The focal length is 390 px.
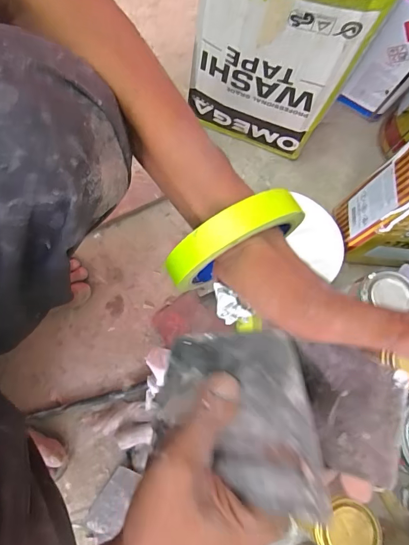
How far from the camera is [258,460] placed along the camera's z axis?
236 mm

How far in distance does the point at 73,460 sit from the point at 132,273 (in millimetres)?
293

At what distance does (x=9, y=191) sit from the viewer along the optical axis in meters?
0.180

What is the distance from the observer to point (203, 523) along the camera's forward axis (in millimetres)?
221

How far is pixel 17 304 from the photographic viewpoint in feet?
0.886

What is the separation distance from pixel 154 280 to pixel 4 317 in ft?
1.221

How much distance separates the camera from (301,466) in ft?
0.717

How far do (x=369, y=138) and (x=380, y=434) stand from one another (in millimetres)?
634

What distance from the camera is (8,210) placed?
185 mm

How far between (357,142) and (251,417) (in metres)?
0.638

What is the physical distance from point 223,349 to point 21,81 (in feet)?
0.652

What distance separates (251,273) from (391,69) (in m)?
0.595

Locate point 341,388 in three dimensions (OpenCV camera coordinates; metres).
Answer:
(0.073, 0.065, 0.238)

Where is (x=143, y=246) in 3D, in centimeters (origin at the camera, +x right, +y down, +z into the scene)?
(-11.3, -4.6, 64.8)

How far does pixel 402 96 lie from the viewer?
68.7 cm

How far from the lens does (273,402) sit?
239mm

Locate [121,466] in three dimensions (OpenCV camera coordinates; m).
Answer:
(-0.126, 0.275, 0.550)

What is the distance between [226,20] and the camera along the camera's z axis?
0.496 m
